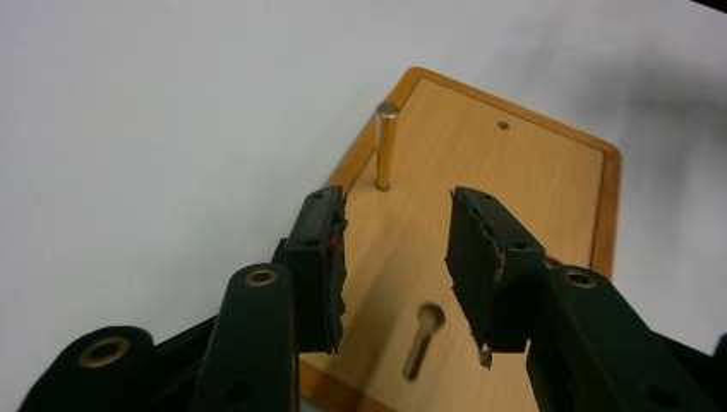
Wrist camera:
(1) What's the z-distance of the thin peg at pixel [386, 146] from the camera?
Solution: 14 centimetres
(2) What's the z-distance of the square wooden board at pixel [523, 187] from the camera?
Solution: 17 centimetres
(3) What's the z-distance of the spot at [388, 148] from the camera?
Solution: 14 centimetres
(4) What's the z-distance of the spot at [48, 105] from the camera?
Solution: 19 centimetres
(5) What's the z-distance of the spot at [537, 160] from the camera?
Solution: 18 centimetres
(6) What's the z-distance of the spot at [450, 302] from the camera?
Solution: 14 centimetres
